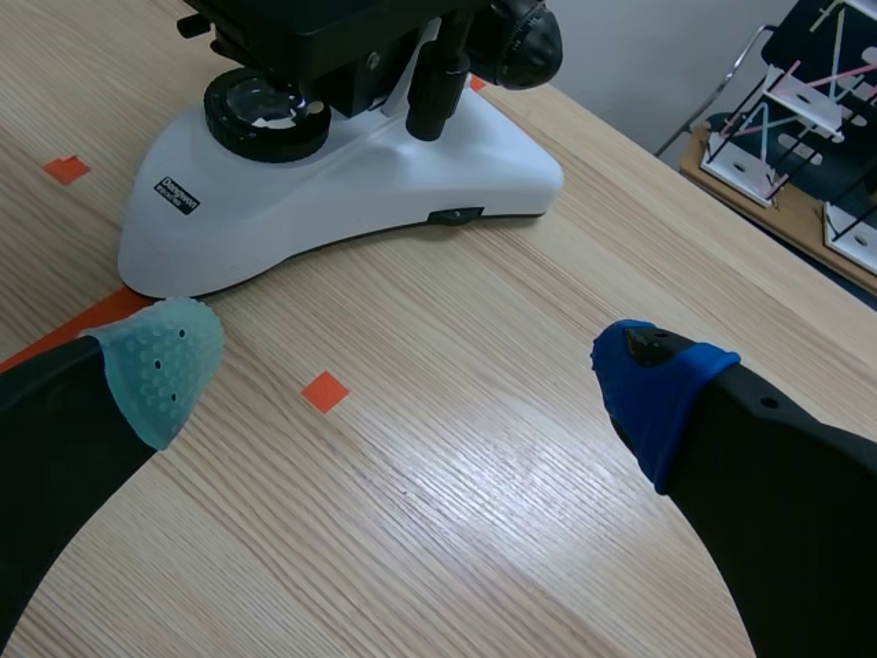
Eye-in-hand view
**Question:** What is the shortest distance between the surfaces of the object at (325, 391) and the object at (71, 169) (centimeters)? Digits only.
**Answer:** 19.4

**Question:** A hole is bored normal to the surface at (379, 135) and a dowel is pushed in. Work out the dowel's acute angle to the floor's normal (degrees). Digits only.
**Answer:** 37

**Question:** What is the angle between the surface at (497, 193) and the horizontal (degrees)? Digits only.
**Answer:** 76

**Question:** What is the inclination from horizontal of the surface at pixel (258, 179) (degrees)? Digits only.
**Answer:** 32

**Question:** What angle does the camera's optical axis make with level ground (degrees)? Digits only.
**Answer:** 56

